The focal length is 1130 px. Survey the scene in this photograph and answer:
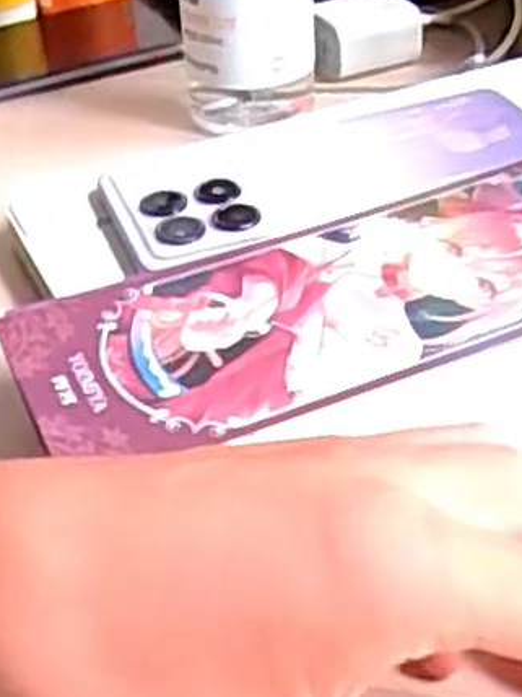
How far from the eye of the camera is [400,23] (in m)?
0.494

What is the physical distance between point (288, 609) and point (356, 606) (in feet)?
0.035

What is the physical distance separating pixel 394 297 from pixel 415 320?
1.1 centimetres

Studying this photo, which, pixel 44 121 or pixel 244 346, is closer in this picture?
pixel 244 346

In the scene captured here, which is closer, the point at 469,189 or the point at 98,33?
the point at 469,189

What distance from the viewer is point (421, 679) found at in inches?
9.69

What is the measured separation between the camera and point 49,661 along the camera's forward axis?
0.178 metres

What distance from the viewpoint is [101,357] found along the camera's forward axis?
31.0 cm

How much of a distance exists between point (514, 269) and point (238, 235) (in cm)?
8.3

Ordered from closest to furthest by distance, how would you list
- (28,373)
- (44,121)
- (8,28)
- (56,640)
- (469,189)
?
(56,640)
(28,373)
(469,189)
(44,121)
(8,28)

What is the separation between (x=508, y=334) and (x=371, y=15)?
234mm

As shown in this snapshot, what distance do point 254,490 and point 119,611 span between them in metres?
0.031

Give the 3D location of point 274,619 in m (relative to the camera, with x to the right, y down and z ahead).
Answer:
(0.002, 0.041, 0.180)

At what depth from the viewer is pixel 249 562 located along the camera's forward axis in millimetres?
183

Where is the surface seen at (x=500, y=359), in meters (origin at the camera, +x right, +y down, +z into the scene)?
(0.064, 0.002, 0.314)

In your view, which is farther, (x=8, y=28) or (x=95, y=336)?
(x=8, y=28)

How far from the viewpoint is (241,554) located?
7.25 inches

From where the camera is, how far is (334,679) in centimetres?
18.3

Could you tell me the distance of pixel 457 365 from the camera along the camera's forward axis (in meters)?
0.309

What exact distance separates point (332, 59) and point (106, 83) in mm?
107

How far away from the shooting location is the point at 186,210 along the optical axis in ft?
1.191

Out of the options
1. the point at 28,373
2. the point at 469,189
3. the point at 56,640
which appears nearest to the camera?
the point at 56,640

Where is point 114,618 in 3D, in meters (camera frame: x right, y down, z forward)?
(-0.023, 0.041, 0.178)
